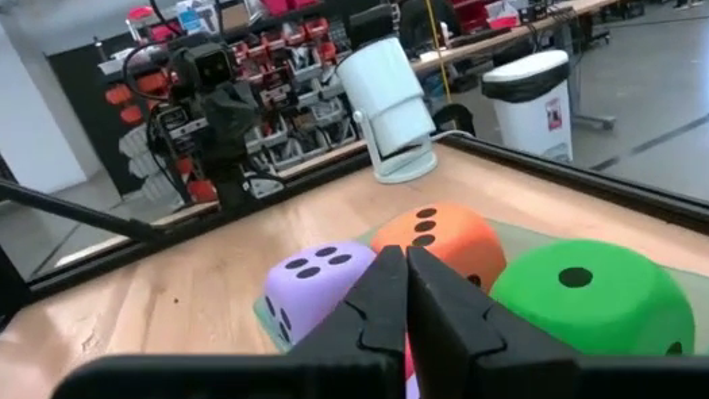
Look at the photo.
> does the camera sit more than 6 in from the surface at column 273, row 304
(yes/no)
yes
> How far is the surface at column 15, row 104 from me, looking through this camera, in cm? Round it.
I'd say 444 cm.
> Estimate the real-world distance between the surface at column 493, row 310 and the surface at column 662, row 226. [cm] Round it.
Roughly 39 cm.
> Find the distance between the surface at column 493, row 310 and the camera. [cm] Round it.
7 cm from the camera.
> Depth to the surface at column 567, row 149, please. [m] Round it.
Depth: 2.41 m.
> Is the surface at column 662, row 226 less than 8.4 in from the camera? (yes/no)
no
